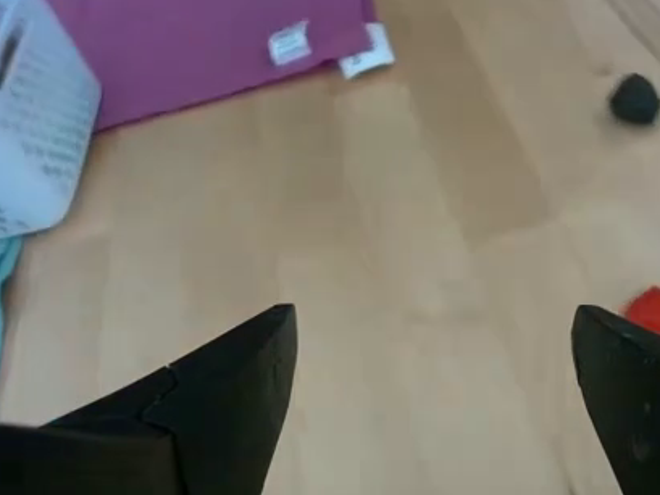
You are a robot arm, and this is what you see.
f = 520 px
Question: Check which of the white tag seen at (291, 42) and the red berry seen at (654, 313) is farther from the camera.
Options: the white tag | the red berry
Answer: the white tag

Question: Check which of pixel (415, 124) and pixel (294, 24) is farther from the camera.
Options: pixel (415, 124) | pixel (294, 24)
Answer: pixel (294, 24)

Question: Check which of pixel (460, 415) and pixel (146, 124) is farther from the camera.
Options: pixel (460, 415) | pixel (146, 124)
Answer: pixel (146, 124)

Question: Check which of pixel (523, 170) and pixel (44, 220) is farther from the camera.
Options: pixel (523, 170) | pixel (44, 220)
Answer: pixel (44, 220)

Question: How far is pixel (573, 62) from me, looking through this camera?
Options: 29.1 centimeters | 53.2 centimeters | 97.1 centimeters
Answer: 29.1 centimeters

